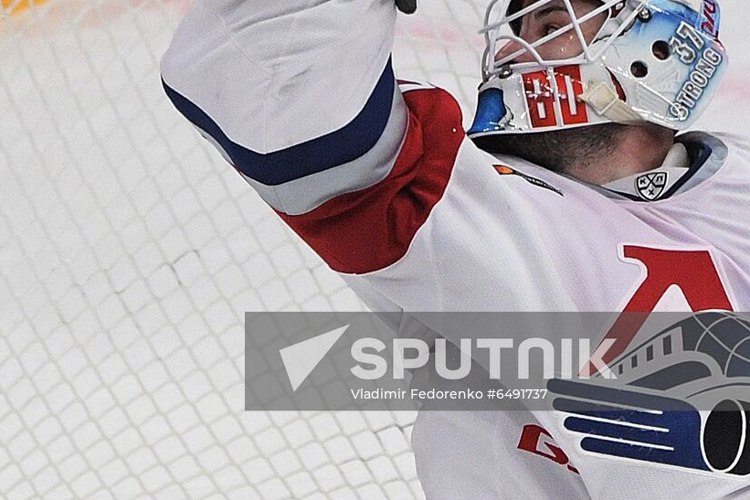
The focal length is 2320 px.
What's the depth of the goalie mask in this frame?
2.7 m.

